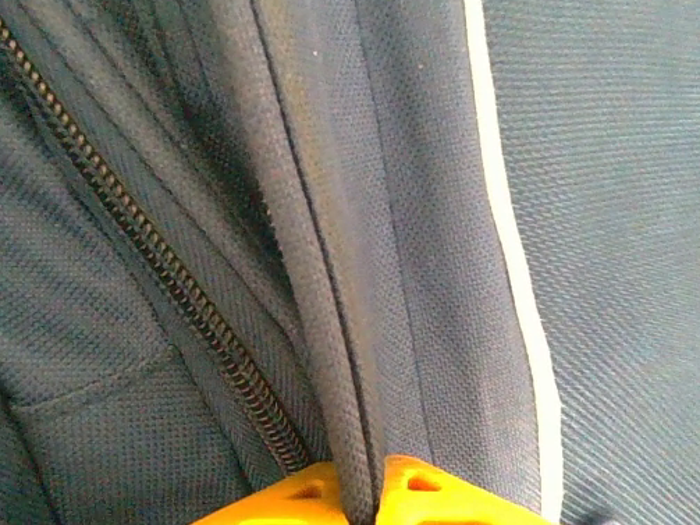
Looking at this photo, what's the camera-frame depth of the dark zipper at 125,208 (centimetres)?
9.0 centimetres
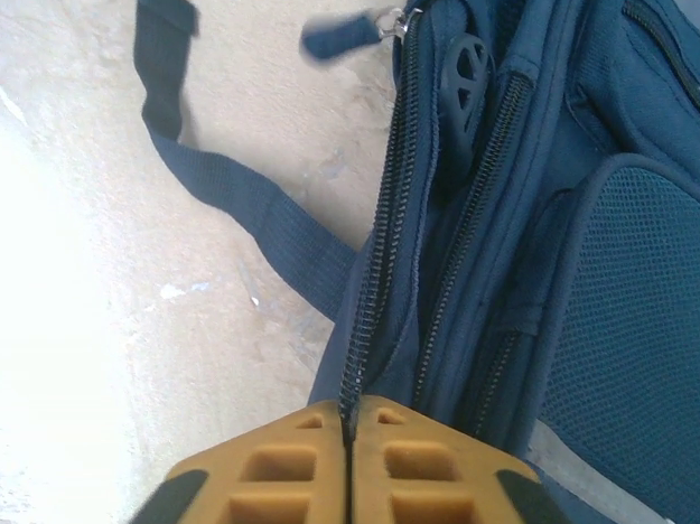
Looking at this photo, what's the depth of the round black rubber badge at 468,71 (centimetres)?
12.1 centimetres
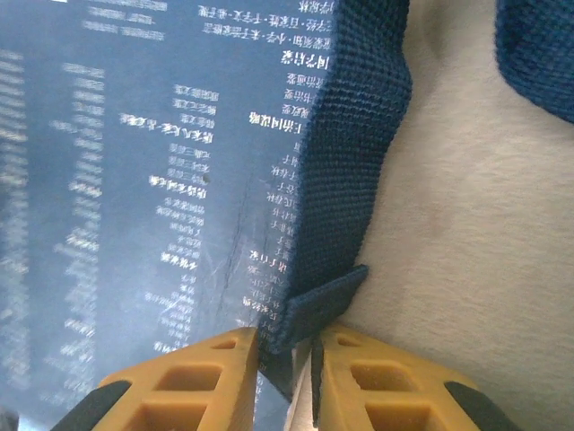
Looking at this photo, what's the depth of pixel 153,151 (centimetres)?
9.2 centimetres
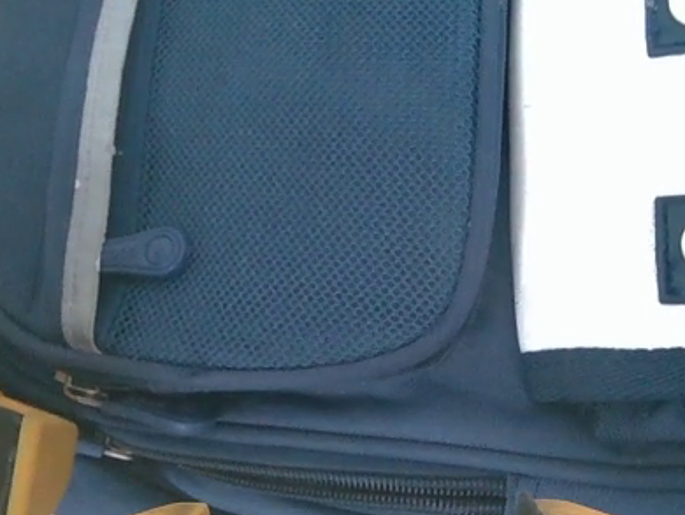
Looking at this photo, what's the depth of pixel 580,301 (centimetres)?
15.0 centimetres
